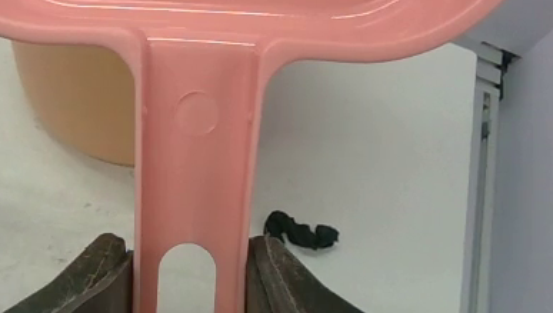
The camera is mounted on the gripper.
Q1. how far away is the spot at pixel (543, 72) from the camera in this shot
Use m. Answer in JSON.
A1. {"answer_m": 0.697}

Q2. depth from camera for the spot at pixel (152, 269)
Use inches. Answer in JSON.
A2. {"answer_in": 5.1}

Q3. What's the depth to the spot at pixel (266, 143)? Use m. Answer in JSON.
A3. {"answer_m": 0.596}

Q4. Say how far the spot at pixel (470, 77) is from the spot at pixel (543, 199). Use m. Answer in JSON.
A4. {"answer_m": 0.169}

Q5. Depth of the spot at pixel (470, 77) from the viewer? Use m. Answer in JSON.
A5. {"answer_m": 0.721}

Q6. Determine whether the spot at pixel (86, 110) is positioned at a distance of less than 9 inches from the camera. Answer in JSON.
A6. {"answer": false}

